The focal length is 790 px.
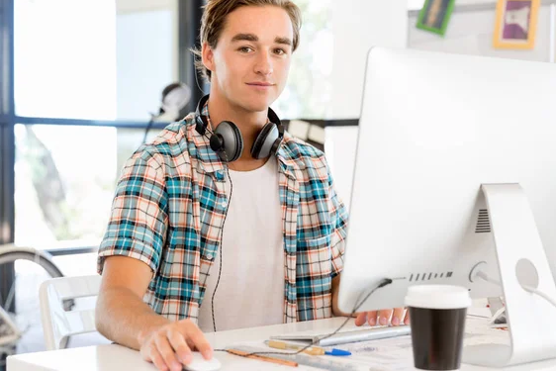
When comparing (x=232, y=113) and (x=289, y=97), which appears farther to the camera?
(x=289, y=97)

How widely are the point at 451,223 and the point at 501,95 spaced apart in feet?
0.64

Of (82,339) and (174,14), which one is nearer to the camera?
(82,339)

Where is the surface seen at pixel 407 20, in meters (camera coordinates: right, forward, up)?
(0.60, 3.67, 0.77)

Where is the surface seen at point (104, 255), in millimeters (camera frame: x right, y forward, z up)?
(-332, 1509, -134)

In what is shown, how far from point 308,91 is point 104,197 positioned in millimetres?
1276

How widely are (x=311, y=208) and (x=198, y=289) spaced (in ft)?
1.11

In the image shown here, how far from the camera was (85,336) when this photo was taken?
12.9ft

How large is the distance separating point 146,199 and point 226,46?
0.45 meters

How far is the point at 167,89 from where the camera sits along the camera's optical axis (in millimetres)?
4207

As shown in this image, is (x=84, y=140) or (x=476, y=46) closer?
(x=476, y=46)

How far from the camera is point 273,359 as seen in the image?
3.74ft

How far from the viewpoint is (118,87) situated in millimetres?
4262

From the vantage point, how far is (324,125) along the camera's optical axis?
423cm

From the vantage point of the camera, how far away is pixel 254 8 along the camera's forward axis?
1.84 metres

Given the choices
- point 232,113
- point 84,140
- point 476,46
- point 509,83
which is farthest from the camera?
point 84,140

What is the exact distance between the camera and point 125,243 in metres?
1.51

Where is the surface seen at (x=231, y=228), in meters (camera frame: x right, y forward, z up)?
(-0.10, 1.76, -0.09)

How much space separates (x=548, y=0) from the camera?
126 inches

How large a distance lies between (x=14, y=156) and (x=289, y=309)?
7.78 feet

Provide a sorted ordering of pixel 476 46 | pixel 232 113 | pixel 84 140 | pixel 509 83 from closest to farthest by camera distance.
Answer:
1. pixel 509 83
2. pixel 232 113
3. pixel 476 46
4. pixel 84 140

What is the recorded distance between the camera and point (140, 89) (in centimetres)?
438

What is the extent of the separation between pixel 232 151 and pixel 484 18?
2.07m
